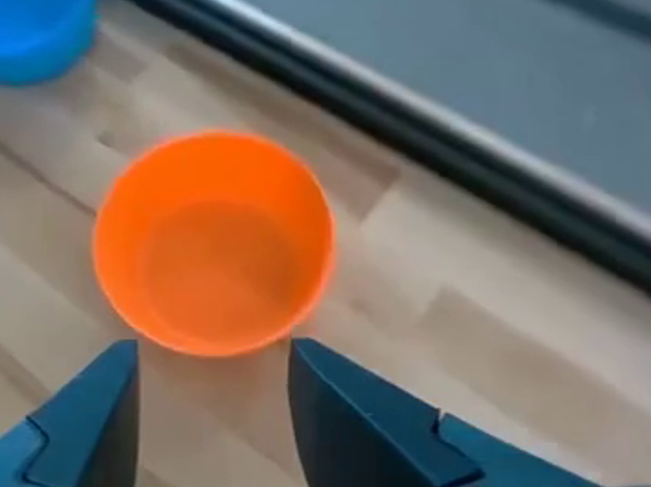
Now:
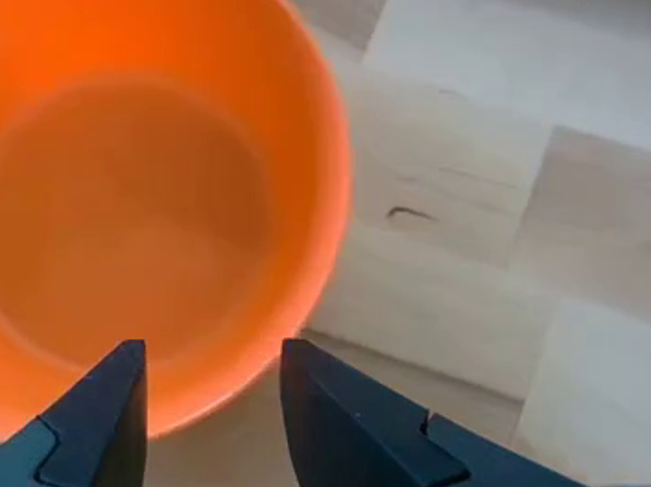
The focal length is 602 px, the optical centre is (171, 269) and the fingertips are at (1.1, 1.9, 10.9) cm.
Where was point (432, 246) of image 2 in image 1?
[368, 322]
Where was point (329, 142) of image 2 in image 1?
[324, 256]
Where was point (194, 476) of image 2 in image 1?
[215, 395]
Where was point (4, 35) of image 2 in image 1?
[192, 167]
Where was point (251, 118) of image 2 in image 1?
[294, 237]
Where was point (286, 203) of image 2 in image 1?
[300, 280]
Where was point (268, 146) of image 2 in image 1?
[298, 252]
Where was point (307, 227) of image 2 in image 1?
[306, 289]
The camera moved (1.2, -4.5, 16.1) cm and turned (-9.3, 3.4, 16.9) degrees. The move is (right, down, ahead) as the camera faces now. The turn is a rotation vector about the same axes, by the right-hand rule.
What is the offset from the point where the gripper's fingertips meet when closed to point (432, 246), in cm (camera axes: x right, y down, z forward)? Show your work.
In image 1: (368, 322)
Lens distortion: small
Corrected for the turn = (368, 322) rotated by (9.3, -3.4, -16.9) degrees = (323, 172)
Parallax in x = 323 - 432 = -109 px
Pixels from centre = 323 - 171 = 152 px
Depth = (focal length * move right - pixels from centre * move ahead) / parallax = (602 * 1.2 - 152 * 16.1) / (-109) = (722.4 - 2447.2) / (-109) = -1724.8 / (-109) = 15.8 cm
Right of the camera = (x - centre x) * depth / focal length = (432 - 171) * 15.8 / 602 = 6.9 cm
Down from the camera = (y - centre y) * depth / focal length = (246 - 269) * 15.8 / 602 = -0.6 cm
From the fingertips = (right, down, depth) - fingertips = (6.9, -0.6, 15.8) - (1.1, 1.9, 10.9) = (5.8, -2.5, 4.9) cm
Is that point where the fingertips would close? no
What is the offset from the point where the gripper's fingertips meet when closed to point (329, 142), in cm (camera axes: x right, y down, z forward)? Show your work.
In image 1: (324, 256)
Lens distortion: small
Corrected for the turn = (324, 256) rotated by (9.3, -3.4, -16.9) degrees = (265, 120)
Parallax in x = 265 - 329 = -64 px
Pixels from centre = 265 - 171 = 94 px
Depth = (focal length * move right - pixels from centre * move ahead) / parallax = (602 * 1.2 - 94 * 16.1) / (-64) = (722.4 - 1513.4) / (-64) = -791 / (-64) = 12.4 cm
Right of the camera = (x - centre x) * depth / focal length = (329 - 171) * 12.4 / 602 = 3.3 cm
Down from the camera = (y - centre y) * depth / focal length = (142 - 269) * 12.4 / 602 = -2.6 cm
From the fingertips = (right, down, depth) - fingertips = (3.3, -2.6, 12.4) - (1.1, 1.9, 10.9) = (2.2, -4.5, 1.5) cm
Is that point where the fingertips would close? no
